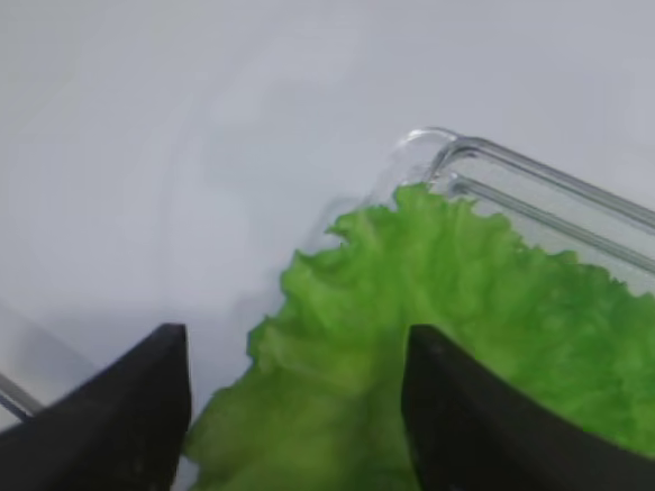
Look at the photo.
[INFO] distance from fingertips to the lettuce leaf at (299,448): 2cm
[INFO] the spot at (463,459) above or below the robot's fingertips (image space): below
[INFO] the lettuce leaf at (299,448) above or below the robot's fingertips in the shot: below
